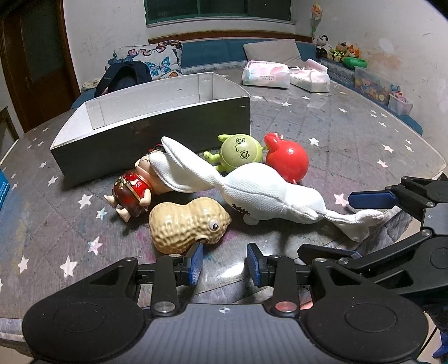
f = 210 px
Prompt: From this vantage point, how far off is the green round toy seen at (241, 152)?
Response: 8.5 inches

Prompt: Assess if the point at (340, 279) is at a larger distance from the camera than the red-dressed doll seen at (134, 191). (Y/N)
Response: N

Prompt: Which lies at the greater depth: the dark bag seen at (123, 77) or the peanut toy seen at (188, 224)?
Response: the dark bag

